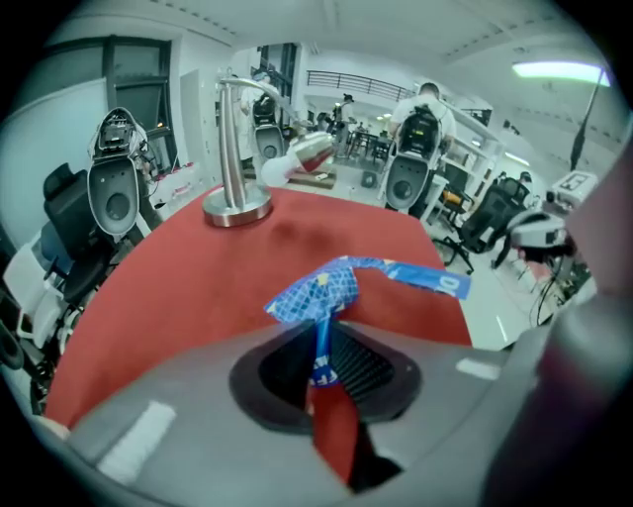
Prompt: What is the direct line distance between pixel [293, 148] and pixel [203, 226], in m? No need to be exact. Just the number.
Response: 0.22

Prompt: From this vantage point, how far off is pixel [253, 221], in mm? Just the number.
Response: 273

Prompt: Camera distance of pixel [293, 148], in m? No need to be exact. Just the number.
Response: 0.19

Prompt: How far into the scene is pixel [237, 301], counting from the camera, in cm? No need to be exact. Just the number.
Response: 16

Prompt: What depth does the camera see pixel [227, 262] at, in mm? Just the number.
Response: 197

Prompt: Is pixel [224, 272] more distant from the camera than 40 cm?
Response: No.

